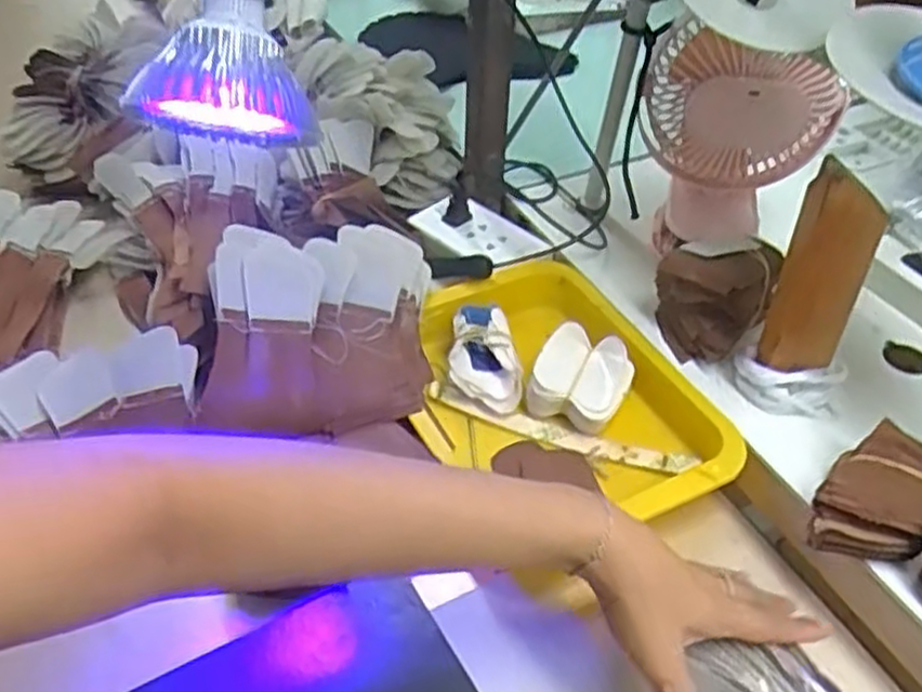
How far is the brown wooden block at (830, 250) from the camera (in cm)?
52.2
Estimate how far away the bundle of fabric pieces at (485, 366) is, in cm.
63.3
